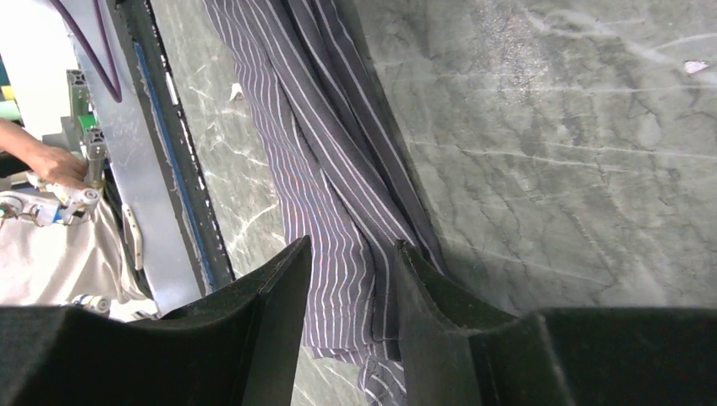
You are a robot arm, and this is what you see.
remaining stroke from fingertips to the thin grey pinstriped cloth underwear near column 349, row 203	2.4 cm.
